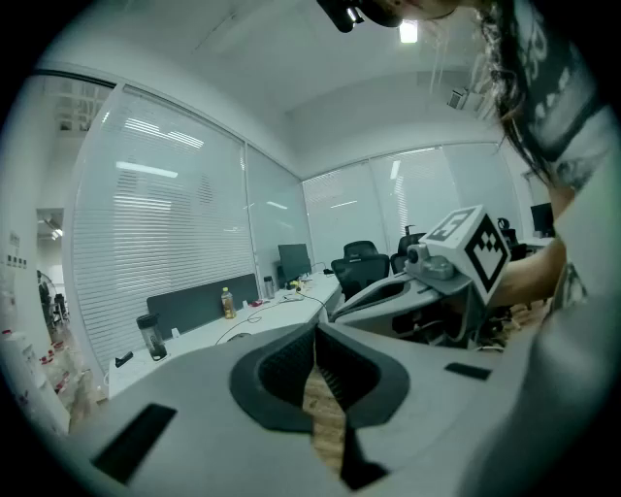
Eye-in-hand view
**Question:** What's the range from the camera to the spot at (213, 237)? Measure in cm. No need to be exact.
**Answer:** approximately 95cm

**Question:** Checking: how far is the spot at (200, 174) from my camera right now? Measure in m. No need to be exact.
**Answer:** approximately 0.86m

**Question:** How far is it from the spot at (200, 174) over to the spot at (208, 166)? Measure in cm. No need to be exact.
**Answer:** approximately 11cm

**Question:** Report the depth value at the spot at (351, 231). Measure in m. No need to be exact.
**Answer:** approximately 2.15m

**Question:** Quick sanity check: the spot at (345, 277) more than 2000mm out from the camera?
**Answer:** no

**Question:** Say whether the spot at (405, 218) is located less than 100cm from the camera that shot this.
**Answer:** no

